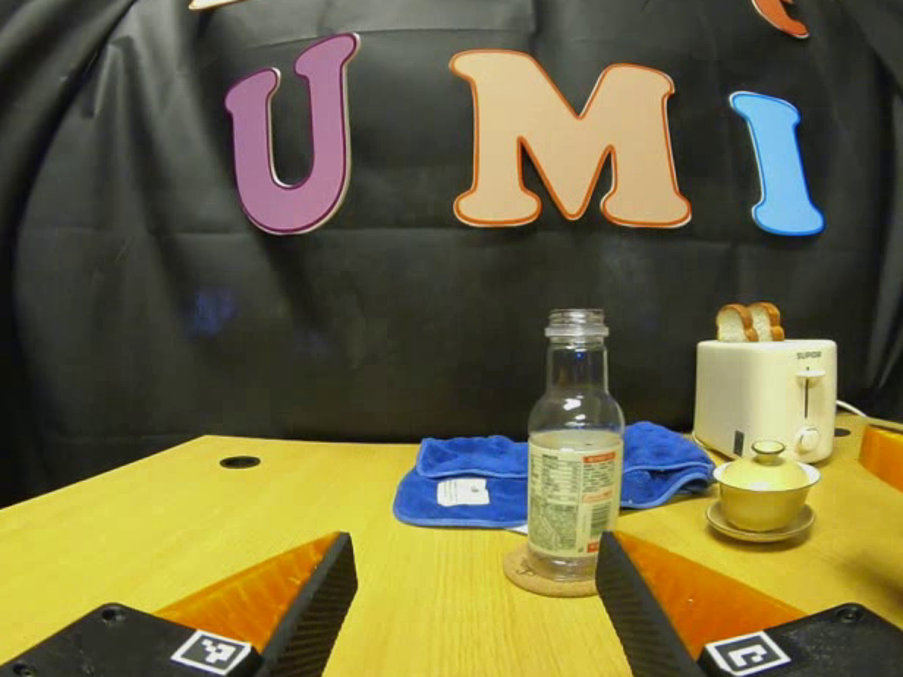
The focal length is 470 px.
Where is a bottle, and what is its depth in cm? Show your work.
Position in the image: (575, 427)
Endpoints: (529, 444), (621, 446)
Span in pixels = sqrt((621 - 529)^2 + (446 - 444)^2) = 92 px
Physical span ≈ 5.5 cm
Depth = focal length * physical span / span in pixels = 470 * 5.5 / 92 = 28.1 cm
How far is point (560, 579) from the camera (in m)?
0.27
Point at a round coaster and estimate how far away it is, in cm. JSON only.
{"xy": [516, 566], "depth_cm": 29.2}
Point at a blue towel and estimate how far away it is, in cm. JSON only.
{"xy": [463, 485], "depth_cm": 45.2}
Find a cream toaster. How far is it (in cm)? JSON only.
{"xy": [764, 378], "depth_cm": 42.5}
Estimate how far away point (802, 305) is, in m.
0.62
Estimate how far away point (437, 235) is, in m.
0.61
